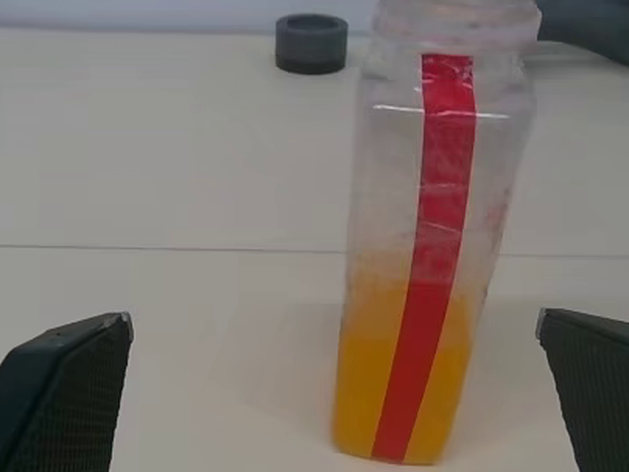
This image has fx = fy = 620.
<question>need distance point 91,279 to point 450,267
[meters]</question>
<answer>0.18 m.</answer>
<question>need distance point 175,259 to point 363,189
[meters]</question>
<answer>0.16 m.</answer>
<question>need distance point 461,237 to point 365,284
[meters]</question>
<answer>0.03 m.</answer>
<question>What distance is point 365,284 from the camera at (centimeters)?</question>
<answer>17 cm.</answer>
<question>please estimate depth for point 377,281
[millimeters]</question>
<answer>172 mm.</answer>
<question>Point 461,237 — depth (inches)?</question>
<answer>6 in.</answer>
